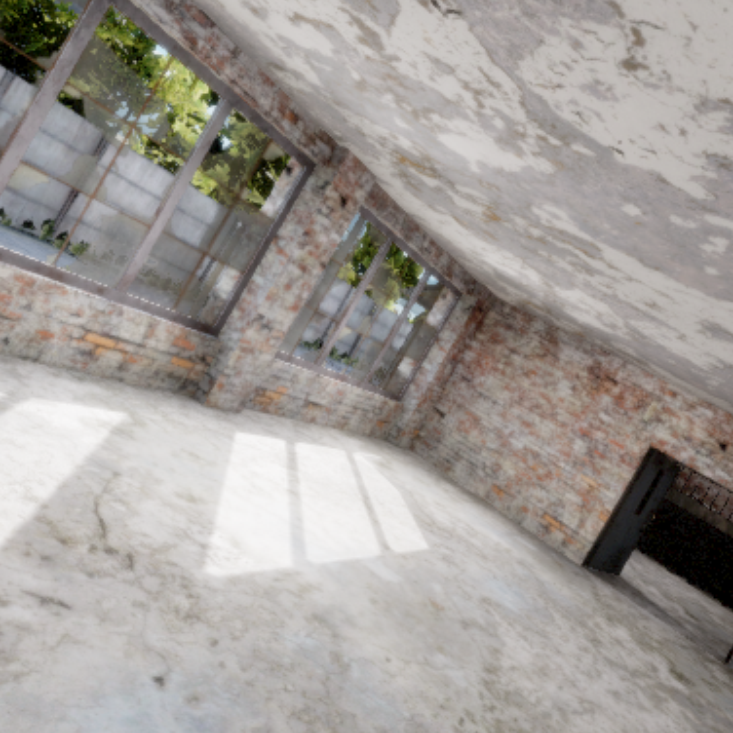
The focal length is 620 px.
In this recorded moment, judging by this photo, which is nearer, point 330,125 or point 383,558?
point 383,558

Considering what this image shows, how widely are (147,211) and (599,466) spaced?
1829cm

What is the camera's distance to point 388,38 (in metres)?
3.62

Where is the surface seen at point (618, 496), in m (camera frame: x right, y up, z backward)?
(4.00, -2.05, -9.36)

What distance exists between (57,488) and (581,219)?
12.8ft

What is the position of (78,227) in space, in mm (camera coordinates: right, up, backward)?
(-8871, 4401, -21234)

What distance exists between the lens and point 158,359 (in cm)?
663

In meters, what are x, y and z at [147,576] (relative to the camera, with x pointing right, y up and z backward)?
(-1.12, -1.10, -3.46)

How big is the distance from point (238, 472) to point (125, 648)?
282cm

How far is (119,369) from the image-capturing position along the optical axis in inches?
250

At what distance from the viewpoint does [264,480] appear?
228 inches

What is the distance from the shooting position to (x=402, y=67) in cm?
389

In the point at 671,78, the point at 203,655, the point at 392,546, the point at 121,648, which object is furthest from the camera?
the point at 392,546

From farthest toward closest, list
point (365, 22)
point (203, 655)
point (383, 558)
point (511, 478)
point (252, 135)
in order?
point (252, 135)
point (511, 478)
point (383, 558)
point (365, 22)
point (203, 655)

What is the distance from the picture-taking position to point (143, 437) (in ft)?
17.5

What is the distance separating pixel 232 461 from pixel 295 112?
345 centimetres

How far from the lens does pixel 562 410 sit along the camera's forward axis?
1009 cm

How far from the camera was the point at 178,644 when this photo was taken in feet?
10.0

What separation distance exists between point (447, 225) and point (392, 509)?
3.48m

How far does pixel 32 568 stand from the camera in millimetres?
3087

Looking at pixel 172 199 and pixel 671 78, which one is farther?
pixel 172 199

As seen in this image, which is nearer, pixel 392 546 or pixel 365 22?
pixel 365 22

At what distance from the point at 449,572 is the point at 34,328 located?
4.20 m
